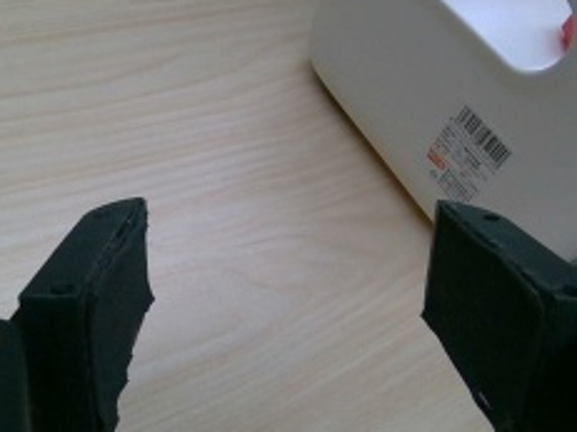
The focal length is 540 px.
The picture puts point (66, 350) at a depth of 6.8 cm.
The estimated depth of point (548, 188) from the camera is 18.9 cm.
Point (66, 350) and point (528, 323) are 6.2 cm apart.
The segment joining point (58, 310) and point (273, 8) has a length of 28.4 cm.
Of point (273, 8) and point (498, 395), the lower depth value goes to point (498, 395).
